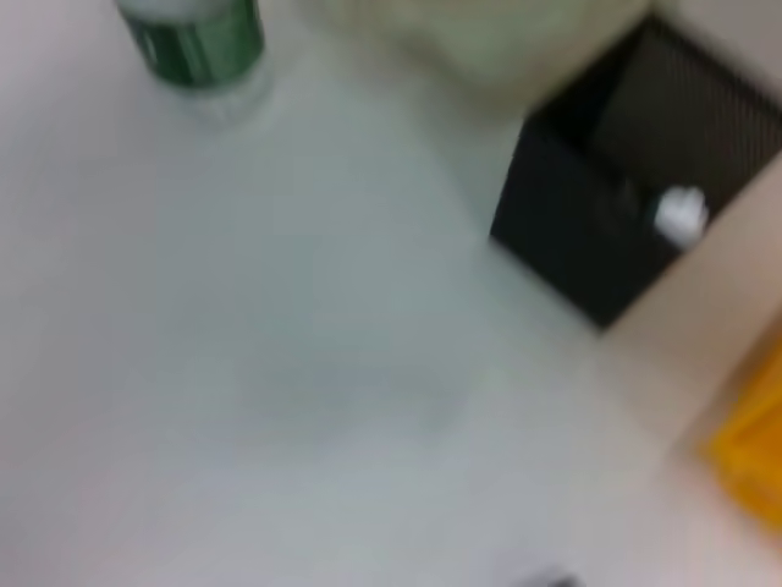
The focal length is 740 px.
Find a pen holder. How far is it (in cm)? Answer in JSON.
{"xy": [610, 208], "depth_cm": 26.0}
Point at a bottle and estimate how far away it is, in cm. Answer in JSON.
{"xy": [196, 43], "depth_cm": 31.1}
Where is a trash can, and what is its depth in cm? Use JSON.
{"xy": [574, 220], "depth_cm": 28.1}
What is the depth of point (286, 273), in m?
0.356
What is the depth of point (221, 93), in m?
0.342
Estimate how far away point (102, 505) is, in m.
0.315
